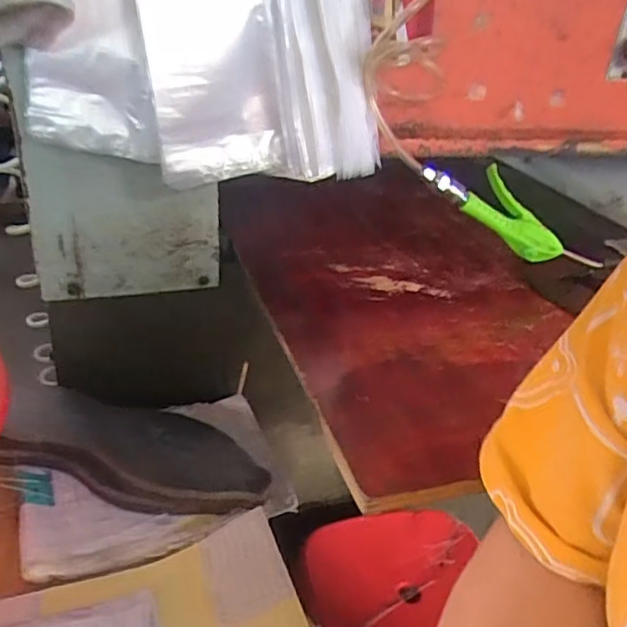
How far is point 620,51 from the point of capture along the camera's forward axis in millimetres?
787

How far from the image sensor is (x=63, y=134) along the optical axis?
0.568 meters

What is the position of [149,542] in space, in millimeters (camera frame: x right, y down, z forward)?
(-161, 225, 607)

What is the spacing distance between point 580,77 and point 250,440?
619 mm

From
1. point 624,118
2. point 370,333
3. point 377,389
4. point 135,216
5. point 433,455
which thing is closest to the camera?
point 433,455

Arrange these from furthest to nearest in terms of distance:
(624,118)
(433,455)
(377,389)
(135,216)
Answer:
1. (624,118)
2. (135,216)
3. (377,389)
4. (433,455)

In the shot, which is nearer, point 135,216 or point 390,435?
point 390,435

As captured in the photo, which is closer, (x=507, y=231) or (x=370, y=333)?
(x=370, y=333)

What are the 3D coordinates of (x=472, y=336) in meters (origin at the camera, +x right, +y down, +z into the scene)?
(0.155, 0.022, 0.601)

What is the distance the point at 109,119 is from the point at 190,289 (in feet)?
0.728

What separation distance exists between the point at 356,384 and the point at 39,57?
1.267ft

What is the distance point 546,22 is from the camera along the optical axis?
2.441ft

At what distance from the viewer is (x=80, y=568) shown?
1.875ft

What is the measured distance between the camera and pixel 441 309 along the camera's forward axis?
648 millimetres

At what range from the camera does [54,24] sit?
1.571ft

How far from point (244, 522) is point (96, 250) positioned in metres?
0.318

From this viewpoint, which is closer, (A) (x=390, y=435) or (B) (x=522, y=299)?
(A) (x=390, y=435)

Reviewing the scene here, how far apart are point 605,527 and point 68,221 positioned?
1.782ft

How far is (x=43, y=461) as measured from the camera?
0.665 m

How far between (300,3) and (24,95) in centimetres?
25.8

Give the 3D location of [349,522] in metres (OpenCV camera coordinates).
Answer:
(0.055, 0.317, 0.938)

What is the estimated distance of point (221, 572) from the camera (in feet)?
1.851

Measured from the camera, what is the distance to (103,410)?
0.702 m
